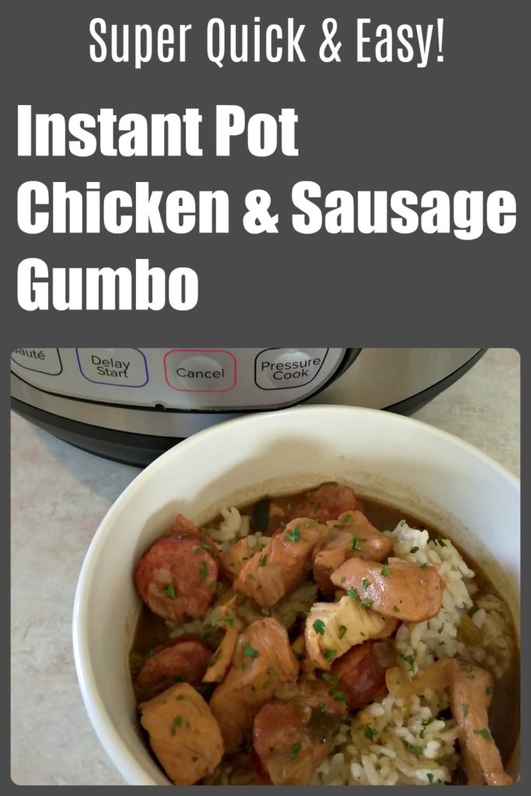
Out of the white ceramic bowl and the chicken chunk seen at (252, 679), which one is the farther away?
[A] the chicken chunk
[B] the white ceramic bowl
[B] the white ceramic bowl
I need the width of the white ceramic bowl.
[A] 4 centimetres
[B] 2 centimetres
[C] 7 centimetres
[D] 14 centimetres
[D] 14 centimetres
real length of the chicken chunk seen at (252, 679)?
[A] 3 centimetres
[B] 4 centimetres
[C] 2 centimetres
[D] 1 centimetre
[B] 4 centimetres
